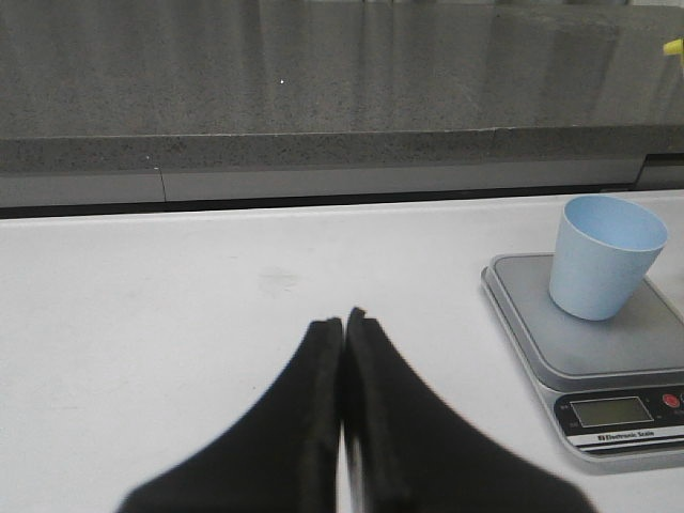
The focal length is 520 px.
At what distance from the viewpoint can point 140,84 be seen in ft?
2.168

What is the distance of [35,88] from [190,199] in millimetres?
238

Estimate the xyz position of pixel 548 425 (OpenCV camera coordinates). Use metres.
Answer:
(0.152, 0.143, 0.391)

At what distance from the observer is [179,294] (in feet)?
1.618

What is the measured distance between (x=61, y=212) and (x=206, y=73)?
0.258m

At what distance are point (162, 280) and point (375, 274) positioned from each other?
0.208 meters

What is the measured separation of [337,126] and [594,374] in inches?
13.86

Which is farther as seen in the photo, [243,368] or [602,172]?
[602,172]

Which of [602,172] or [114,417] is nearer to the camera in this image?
[114,417]

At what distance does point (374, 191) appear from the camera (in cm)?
63.9

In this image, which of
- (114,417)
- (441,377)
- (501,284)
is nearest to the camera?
(114,417)

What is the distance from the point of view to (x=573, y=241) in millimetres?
402

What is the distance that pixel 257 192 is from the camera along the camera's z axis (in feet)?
2.022

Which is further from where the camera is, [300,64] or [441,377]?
[300,64]

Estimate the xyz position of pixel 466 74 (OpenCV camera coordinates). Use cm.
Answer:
(17.5, -22.5, 74.7)

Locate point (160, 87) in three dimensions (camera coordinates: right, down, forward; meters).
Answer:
(-0.227, -0.181, 0.657)

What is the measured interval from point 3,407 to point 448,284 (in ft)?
1.262

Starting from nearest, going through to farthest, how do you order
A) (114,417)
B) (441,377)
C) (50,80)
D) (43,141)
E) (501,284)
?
(114,417), (441,377), (501,284), (43,141), (50,80)

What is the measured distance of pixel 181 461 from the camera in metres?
0.355

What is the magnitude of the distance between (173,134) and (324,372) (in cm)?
50.6

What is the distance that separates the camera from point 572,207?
42.7 centimetres

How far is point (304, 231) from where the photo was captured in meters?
0.584

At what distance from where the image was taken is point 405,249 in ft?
1.849
